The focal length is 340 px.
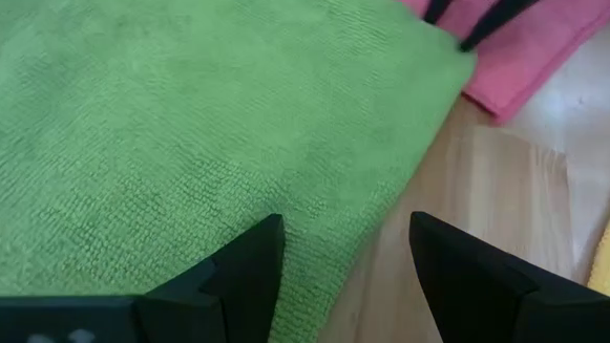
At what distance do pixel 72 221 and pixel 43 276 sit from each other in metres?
0.016

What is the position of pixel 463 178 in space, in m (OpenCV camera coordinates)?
(0.064, 0.003, 0.136)

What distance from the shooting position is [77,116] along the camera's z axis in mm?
115

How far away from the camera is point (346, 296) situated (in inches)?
4.31

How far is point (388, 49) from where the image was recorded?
0.486ft

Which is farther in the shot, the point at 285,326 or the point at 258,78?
the point at 258,78

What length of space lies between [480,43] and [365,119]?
80mm

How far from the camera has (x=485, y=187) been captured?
0.136 meters

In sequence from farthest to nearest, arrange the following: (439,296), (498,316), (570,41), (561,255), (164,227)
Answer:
(570,41) > (561,255) > (164,227) > (439,296) > (498,316)

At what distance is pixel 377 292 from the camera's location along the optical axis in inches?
4.39

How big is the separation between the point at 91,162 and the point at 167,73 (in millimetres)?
42

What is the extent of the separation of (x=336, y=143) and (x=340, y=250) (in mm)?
40

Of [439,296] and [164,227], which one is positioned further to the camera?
[164,227]

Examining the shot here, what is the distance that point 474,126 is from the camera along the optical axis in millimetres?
148

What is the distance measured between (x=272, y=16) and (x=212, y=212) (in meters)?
0.091

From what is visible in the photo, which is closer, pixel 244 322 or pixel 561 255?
pixel 244 322

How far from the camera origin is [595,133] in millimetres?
158

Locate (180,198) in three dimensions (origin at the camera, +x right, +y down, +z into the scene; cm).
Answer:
(-4.0, 0.9, 11.0)

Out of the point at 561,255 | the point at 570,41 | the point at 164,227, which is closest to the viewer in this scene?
the point at 164,227

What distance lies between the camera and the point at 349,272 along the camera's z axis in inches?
4.38

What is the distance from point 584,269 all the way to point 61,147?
0.629 ft

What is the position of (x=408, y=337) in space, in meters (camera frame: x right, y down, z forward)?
(0.033, 0.053, 0.107)

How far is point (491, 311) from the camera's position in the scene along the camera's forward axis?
64mm
